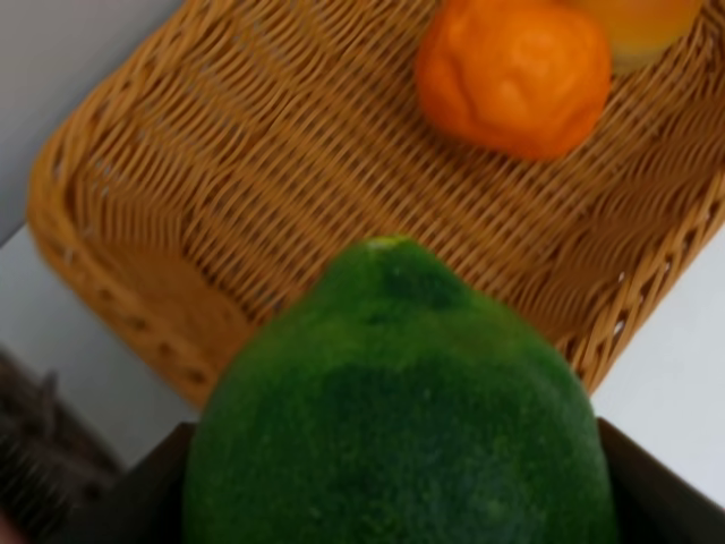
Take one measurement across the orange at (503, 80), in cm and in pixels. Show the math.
Real size: about 6.4 cm
Edge pixels: (415, 80), (610, 80)
Size in pixels = 610 - 415 = 195 px
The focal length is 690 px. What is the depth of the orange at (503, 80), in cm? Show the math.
Depth = focal length * real size / size in pixels = 690 * 6.4 / 195 = 22.6 cm
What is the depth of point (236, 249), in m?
0.28
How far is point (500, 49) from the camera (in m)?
0.22
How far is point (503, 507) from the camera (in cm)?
7.6
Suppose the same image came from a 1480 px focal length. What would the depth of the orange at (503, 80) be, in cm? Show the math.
Depth = focal length * real size / size in pixels = 1480 * 6.4 / 195 = 48.6 cm
